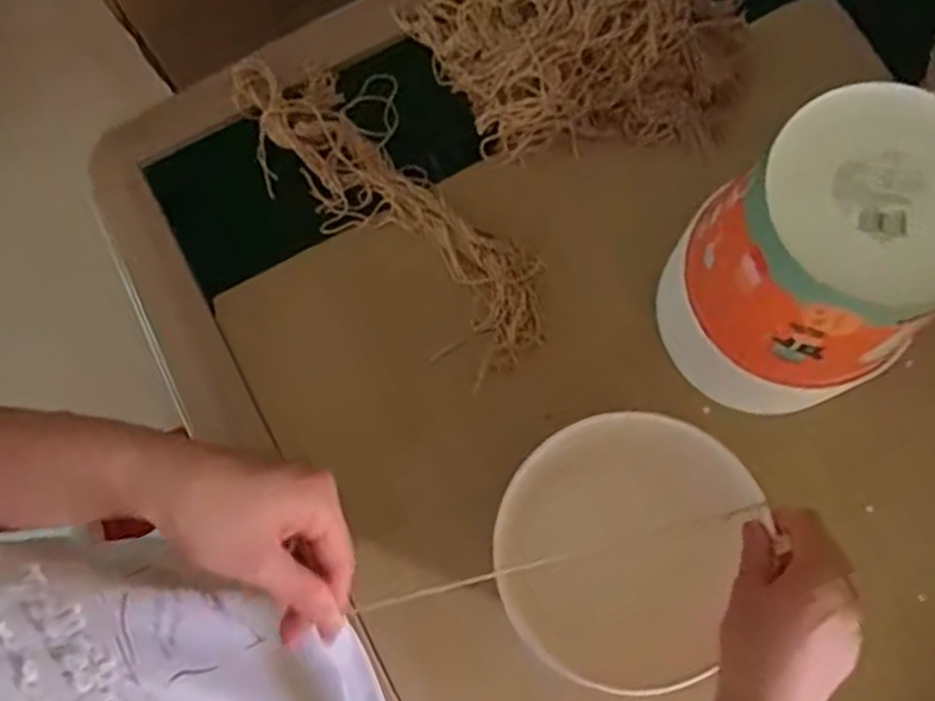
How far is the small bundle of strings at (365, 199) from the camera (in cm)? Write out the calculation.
Endpoints: (238, 64), (538, 343)
True span ≈ 33.3 cm
Span in pixels = √((538 − 238)² + (343 − 64)²) = 410 px
Focal length ≈ 810 px
Distance from the camera = focal length × true span / span in pixels = 810 × 33.3 / 410 = 65.8 cm
